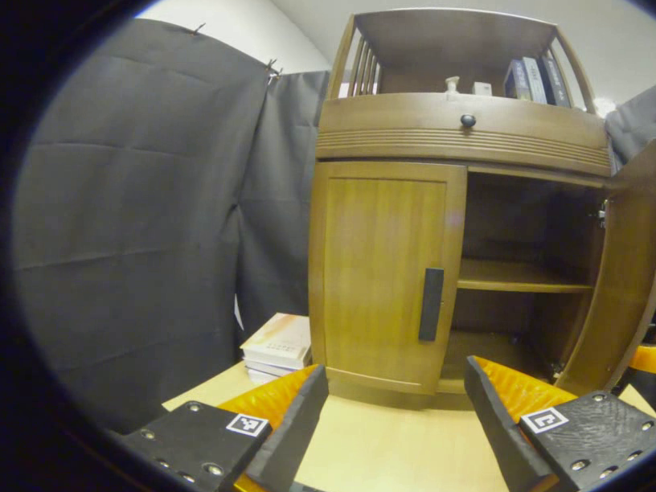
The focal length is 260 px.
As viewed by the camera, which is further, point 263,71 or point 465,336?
point 263,71

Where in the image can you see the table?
(392, 453)

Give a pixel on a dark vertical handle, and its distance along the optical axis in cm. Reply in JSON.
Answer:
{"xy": [431, 304], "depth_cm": 45.3}

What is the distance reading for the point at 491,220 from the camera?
27.15 inches

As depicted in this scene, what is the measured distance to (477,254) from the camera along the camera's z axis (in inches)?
28.45

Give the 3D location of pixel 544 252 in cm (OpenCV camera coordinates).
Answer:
(64.8, 2.7, 57.5)

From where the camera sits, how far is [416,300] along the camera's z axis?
18.60 inches

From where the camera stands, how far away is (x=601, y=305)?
248 mm

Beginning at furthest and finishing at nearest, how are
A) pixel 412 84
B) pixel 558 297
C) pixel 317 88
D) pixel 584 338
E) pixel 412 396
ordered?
pixel 317 88
pixel 412 84
pixel 412 396
pixel 558 297
pixel 584 338

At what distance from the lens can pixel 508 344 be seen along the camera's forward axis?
598mm

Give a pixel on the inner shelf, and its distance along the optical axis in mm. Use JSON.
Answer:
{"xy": [521, 276], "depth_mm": 456}

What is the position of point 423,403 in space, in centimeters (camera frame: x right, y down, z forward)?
(21.4, 47.2, 51.6)

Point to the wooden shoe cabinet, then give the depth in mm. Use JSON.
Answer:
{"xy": [460, 138], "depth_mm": 388}

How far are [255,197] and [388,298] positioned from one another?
0.879 meters

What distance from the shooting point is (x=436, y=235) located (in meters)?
0.439

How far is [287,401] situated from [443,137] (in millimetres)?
491

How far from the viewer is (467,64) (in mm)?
576

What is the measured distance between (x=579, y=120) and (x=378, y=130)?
437 millimetres

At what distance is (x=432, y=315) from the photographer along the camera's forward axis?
456 mm

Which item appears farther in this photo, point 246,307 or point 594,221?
point 246,307

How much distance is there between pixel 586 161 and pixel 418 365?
61.4cm
